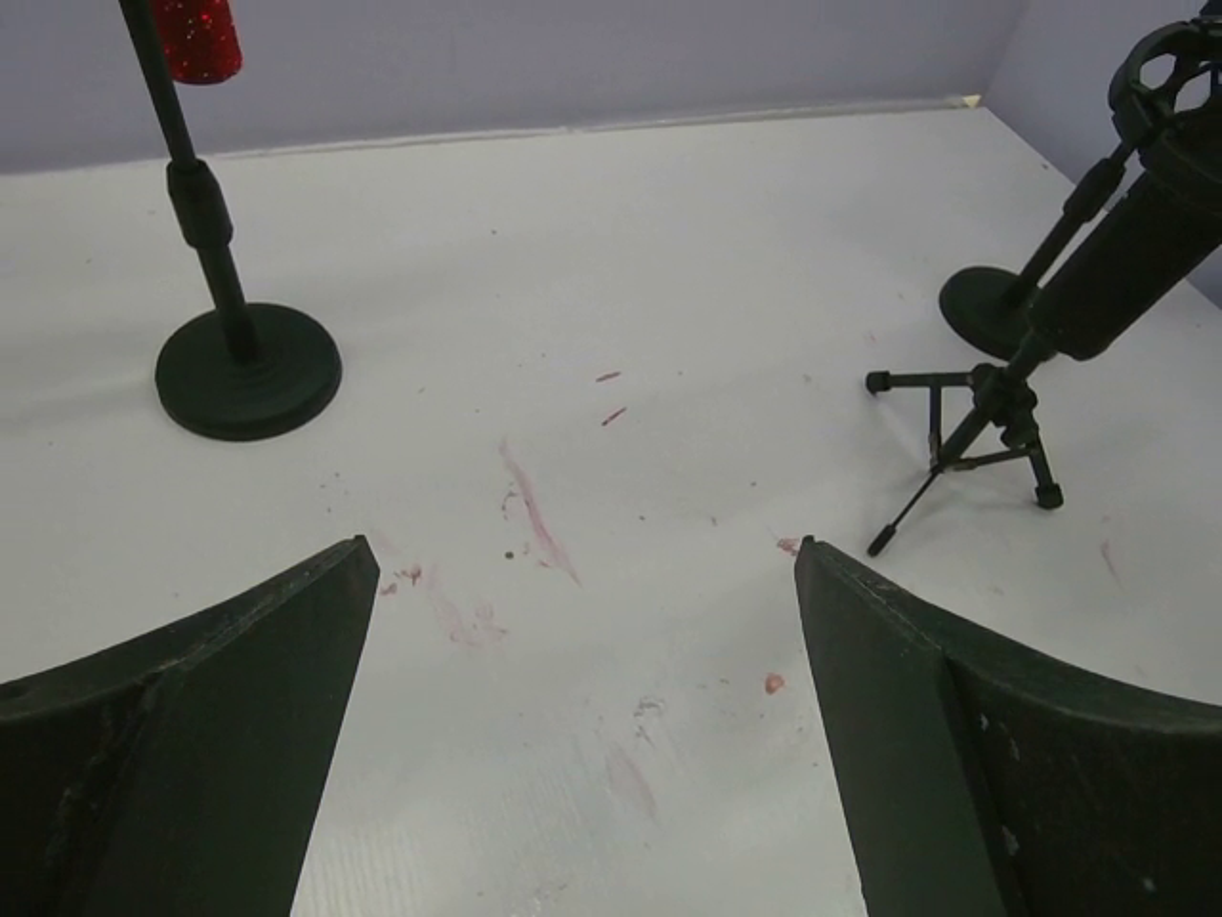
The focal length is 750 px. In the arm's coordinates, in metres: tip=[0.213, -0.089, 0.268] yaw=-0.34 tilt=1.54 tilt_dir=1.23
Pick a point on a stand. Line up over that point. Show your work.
Stand: pixel (249, 371)
Spot straight below the gripper: (522, 843)
Error right in the image ≈ -0.192 m
Error up in the image ≈ 0.260 m
Image right, in the arm's axes = (cos(yaw), sin(yaw)) = (cos(-0.34), sin(-0.34)) = (0.943, -0.333)
Image up, in the arm's axes = (-sin(yaw), cos(yaw)) = (0.333, 0.943)
Move = error right · image right + error up · image up = -0.192 · (0.943, -0.333) + 0.260 · (0.333, 0.943) = (-0.094, 0.309) m
New position = tip + move = (0.213, -0.089) + (-0.094, 0.309) = (0.119, 0.220) m
Distance to move = √((-0.094)² + 0.309²) = 0.323 m
Lined up to begin with (within 0.02 m)? 0.323 ≥ 0.02, so no
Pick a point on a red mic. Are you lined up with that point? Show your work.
Red mic: pixel (214, 37)
Spot straight below the gripper: (522, 843)
Error right in the image ≈ -0.180 m
Error up in the image ≈ 0.302 m
Image right, in the arm's axes = (cos(yaw), sin(yaw)) = (cos(-0.34), sin(-0.34)) = (0.943, -0.333)
Image up, in the arm's axes = (-sin(yaw), cos(yaw)) = (0.333, 0.943)
Move = error right · image right + error up · image up = -0.180 · (0.943, -0.333) + 0.302 · (0.333, 0.943) = (-0.069, 0.345) m
New position = tip + move = (0.213, -0.089) + (-0.069, 0.345) = (0.144, 0.256) m
Distance to move = √((-0.069)² + 0.345²) = 0.352 m
Lined up (within 0.02 m)? 0.352 ≥ 0.02, so no
